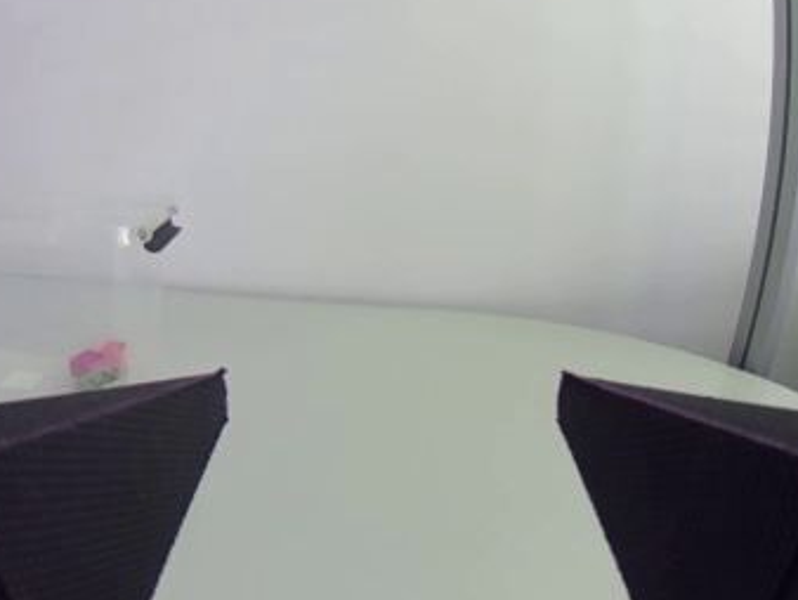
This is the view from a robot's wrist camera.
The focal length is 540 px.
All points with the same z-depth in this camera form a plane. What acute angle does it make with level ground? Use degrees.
72 deg.
